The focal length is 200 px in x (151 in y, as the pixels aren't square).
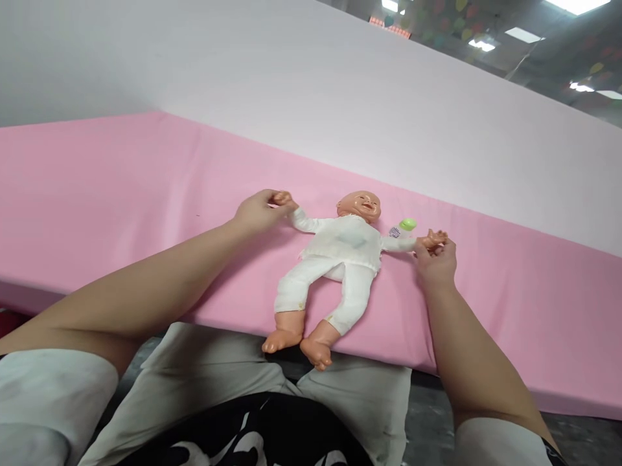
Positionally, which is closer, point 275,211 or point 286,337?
point 286,337

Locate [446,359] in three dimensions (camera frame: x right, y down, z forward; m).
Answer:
(0.224, 0.279, 0.299)

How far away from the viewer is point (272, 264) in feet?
1.39

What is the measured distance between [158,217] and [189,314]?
285 mm

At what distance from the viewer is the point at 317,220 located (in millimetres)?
516

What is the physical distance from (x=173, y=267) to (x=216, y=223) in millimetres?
200

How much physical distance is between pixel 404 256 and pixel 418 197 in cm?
46.2

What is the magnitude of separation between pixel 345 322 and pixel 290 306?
0.09 m

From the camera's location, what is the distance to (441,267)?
36.3 centimetres

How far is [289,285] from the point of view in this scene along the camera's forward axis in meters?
0.34

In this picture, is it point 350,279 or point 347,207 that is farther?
point 347,207

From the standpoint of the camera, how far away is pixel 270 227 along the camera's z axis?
40.0cm

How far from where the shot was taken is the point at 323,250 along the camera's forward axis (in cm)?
40.9

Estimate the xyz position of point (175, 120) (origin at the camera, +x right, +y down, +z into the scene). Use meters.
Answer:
(-0.496, -0.555, 0.872)

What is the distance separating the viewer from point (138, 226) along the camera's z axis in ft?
1.52

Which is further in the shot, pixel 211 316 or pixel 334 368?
pixel 334 368

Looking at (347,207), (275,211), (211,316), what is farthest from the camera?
(347,207)

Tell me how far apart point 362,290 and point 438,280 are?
0.16 meters

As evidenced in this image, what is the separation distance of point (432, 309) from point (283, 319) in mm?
275

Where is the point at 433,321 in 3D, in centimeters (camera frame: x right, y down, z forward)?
(23.1, 22.2, 34.4)

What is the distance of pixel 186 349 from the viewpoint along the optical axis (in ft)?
1.37

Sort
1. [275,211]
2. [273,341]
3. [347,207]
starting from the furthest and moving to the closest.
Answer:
[347,207], [275,211], [273,341]

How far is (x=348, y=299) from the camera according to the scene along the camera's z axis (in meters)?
0.33
